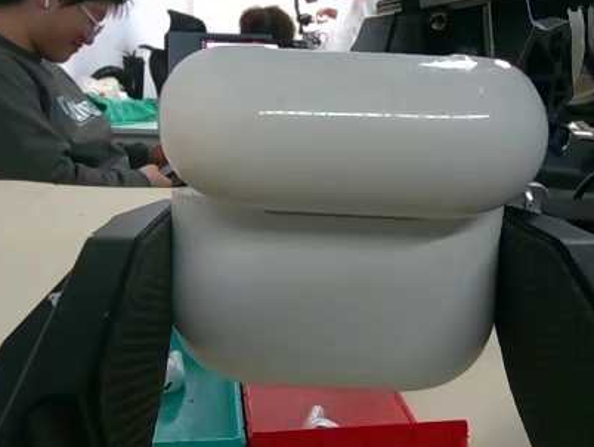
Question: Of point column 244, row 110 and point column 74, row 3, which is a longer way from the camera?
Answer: Of point column 244, row 110 and point column 74, row 3, the one sitting further away is point column 74, row 3.

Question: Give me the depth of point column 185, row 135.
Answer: Point column 185, row 135 lies at roughly 7.9 cm from the camera.

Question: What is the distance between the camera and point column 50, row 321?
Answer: The camera sees point column 50, row 321 at a depth of 6.6 cm.

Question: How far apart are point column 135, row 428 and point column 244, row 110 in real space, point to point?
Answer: Measured point to point, point column 135, row 428 and point column 244, row 110 are 4.3 cm apart.

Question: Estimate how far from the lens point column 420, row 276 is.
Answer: Looking through the camera, point column 420, row 276 is about 8.6 cm away.

